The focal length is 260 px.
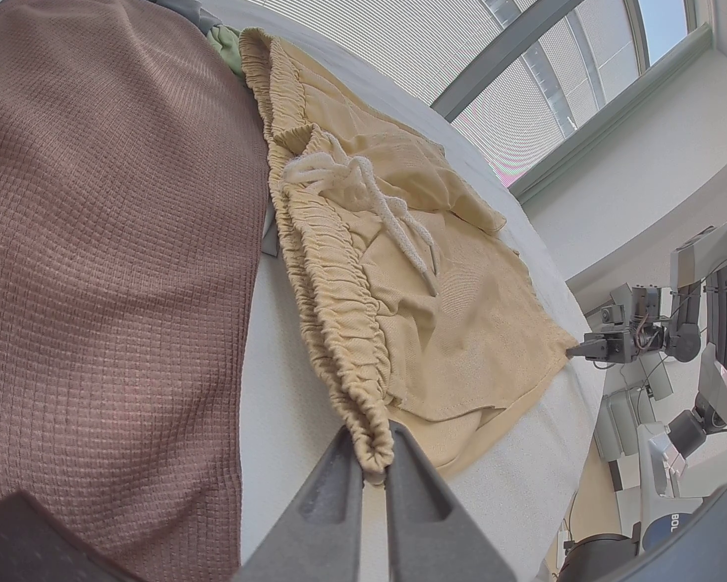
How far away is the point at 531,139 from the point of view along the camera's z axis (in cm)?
144.7

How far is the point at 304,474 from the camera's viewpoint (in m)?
0.090

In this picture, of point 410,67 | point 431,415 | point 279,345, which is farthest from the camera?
point 410,67

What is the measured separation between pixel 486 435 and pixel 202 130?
10.15 inches

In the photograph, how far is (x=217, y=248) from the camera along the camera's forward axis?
3.71 inches

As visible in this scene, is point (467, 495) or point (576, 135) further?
point (576, 135)

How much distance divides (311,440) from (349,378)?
4.4cm

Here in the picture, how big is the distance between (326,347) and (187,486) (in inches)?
2.48

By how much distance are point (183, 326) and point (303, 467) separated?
71 millimetres

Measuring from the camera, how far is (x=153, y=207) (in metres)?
0.074

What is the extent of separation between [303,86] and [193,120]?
10.5 centimetres

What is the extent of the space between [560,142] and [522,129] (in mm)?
436

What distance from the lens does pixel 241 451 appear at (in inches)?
3.15

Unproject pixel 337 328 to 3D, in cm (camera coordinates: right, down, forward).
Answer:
(-0.9, 1.3, 8.9)

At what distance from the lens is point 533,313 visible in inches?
14.44

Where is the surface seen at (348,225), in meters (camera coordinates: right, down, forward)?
(-0.008, -0.033, 0.128)

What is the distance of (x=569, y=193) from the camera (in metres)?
1.597

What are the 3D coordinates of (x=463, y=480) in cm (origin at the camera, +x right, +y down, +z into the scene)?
(6.2, 11.8, 13.1)

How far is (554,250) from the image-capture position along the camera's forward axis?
1.726 meters

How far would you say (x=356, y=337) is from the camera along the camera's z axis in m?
0.091

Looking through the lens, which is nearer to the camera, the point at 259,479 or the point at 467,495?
the point at 259,479

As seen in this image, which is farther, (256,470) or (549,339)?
(549,339)

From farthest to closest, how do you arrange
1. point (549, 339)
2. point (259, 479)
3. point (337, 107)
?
point (549, 339) > point (337, 107) > point (259, 479)
